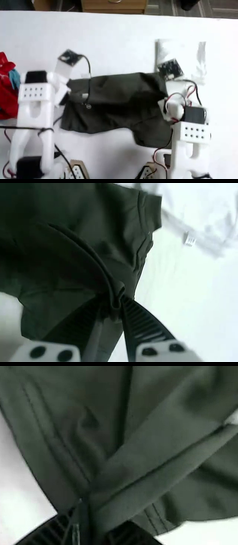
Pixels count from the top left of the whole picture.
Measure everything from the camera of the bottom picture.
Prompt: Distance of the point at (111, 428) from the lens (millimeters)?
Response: approximately 176 mm

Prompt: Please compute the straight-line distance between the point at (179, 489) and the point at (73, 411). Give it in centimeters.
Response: approximately 7.0 cm

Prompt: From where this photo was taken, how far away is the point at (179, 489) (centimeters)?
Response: approximately 18.7 cm

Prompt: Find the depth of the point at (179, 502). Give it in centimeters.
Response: approximately 18.9 cm

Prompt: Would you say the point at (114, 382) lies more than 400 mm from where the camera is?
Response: no

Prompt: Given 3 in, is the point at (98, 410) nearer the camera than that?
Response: no

